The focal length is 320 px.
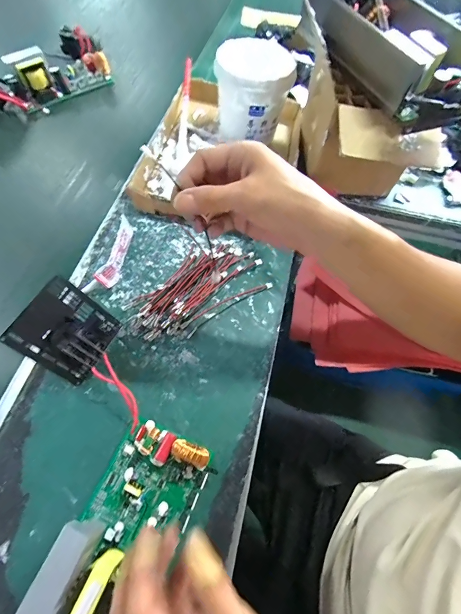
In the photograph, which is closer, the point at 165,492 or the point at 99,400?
the point at 165,492

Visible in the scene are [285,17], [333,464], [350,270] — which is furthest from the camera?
[285,17]

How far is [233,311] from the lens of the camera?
42.4cm

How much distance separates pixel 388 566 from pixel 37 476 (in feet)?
1.155

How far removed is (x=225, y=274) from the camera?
17.22 inches

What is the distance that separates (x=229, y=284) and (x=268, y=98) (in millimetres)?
304

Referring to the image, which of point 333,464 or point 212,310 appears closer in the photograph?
point 212,310

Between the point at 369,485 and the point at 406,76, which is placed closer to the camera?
the point at 406,76

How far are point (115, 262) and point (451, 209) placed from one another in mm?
534

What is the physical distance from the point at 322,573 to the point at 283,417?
206 millimetres

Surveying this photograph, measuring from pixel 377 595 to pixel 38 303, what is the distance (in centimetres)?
43.3

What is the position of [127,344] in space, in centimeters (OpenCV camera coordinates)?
(-12.6, 4.6, 39.3)

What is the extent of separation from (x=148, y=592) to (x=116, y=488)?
14.3 centimetres

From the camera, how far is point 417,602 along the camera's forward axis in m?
0.274

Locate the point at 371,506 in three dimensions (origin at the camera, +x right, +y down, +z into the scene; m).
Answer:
(0.164, 0.232, 0.373)

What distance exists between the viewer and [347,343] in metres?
0.842

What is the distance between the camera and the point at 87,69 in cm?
68.2

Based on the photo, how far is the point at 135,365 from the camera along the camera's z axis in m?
0.382

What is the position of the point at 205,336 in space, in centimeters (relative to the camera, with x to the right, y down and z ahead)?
(-3.2, 3.7, 40.6)

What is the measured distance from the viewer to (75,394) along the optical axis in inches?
14.29

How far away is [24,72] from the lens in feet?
1.974

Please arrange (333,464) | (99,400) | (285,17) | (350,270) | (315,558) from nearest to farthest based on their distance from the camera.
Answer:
(350,270) < (99,400) < (315,558) < (333,464) < (285,17)

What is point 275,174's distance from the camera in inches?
9.70
